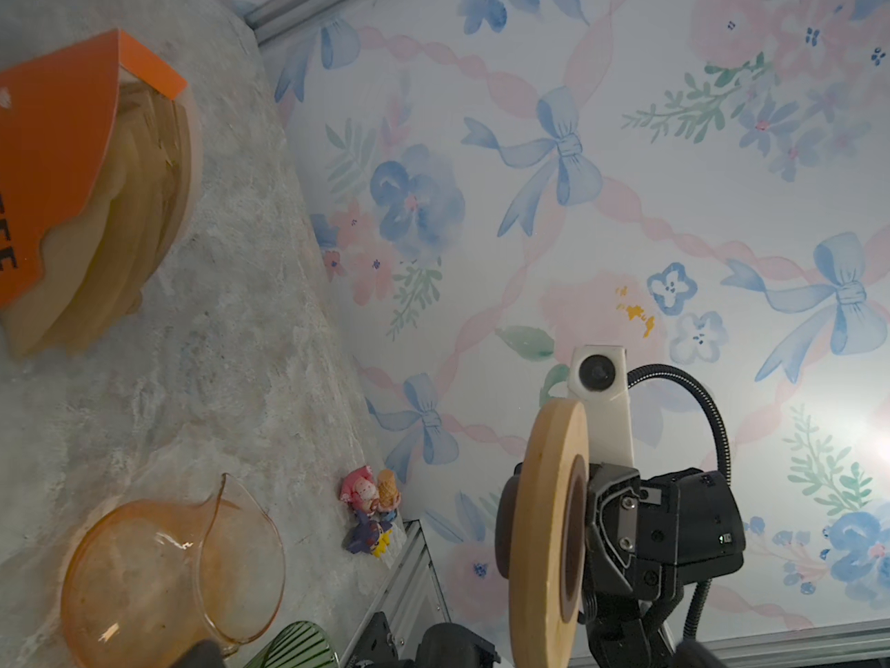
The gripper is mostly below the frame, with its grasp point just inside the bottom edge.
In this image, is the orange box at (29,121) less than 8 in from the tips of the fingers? No.
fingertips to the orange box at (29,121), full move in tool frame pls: 8.6 in left; 3.9 in up; 8.6 in forward.
